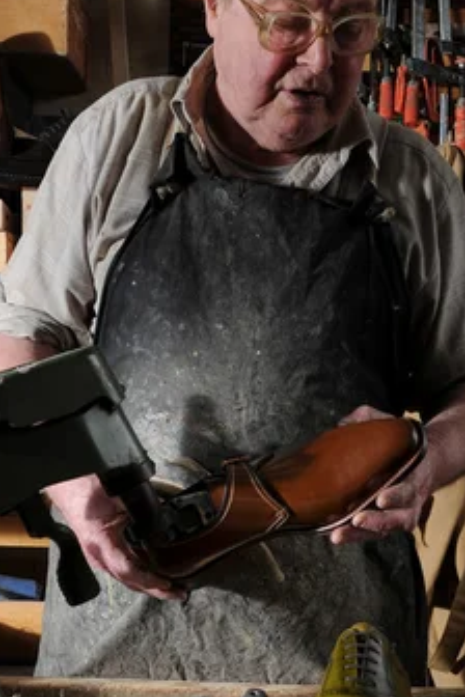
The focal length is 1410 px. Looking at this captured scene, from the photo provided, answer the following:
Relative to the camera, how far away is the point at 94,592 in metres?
1.49

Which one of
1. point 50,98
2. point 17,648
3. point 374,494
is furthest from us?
point 50,98

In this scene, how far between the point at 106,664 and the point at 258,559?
24cm

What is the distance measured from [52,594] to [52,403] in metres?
0.73

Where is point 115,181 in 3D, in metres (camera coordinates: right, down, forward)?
(-0.16, -0.23, 1.96)

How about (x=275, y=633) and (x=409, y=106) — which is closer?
(x=275, y=633)

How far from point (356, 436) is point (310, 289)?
425 mm

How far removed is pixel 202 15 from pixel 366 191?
2.28 meters

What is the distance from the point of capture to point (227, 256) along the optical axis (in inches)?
75.7

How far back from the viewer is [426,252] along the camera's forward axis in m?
1.98

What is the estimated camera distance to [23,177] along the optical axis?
3.45m

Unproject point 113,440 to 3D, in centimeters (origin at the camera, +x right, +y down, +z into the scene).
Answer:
(-12, 9, 136)

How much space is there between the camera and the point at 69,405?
4.34 ft

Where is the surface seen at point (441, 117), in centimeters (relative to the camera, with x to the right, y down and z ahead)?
(54, -60, 371)

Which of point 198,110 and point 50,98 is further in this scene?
point 50,98

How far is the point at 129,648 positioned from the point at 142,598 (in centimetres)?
7

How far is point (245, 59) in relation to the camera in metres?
1.84

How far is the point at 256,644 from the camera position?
178 cm

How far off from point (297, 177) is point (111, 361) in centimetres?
36

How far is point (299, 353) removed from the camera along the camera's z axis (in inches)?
73.7

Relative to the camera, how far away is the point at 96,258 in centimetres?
195

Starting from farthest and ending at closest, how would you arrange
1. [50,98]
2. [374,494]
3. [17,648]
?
[50,98], [17,648], [374,494]

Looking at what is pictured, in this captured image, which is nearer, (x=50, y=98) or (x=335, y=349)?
(x=335, y=349)
